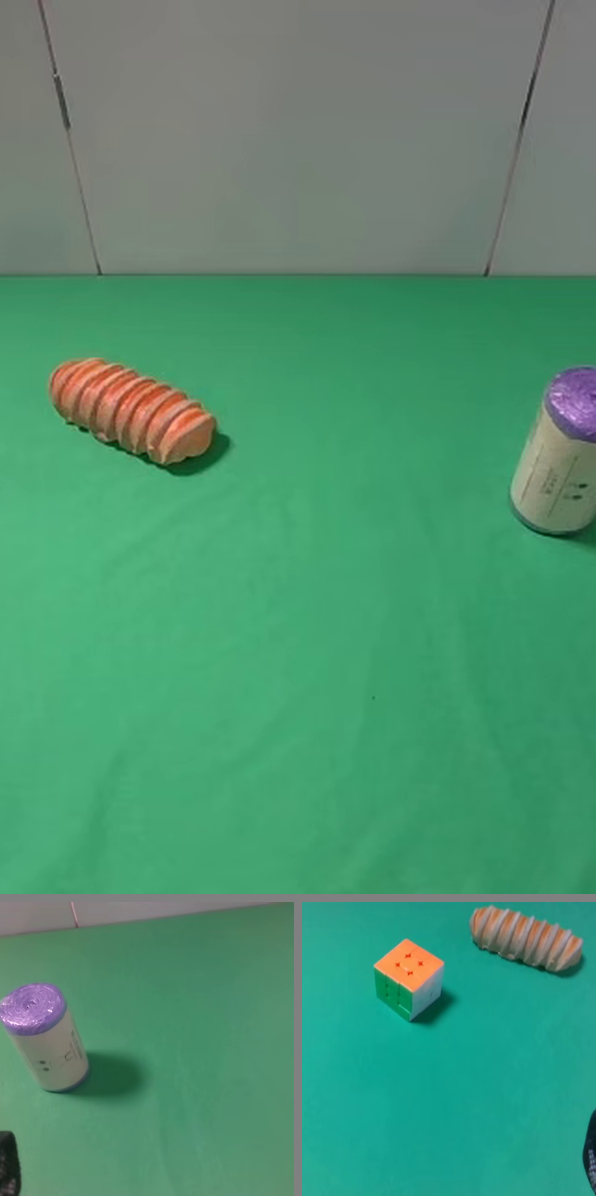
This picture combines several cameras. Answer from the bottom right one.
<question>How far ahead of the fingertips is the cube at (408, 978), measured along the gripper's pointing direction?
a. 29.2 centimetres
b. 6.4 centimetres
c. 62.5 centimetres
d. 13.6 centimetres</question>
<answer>a</answer>
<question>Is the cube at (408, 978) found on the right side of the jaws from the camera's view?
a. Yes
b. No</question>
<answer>b</answer>
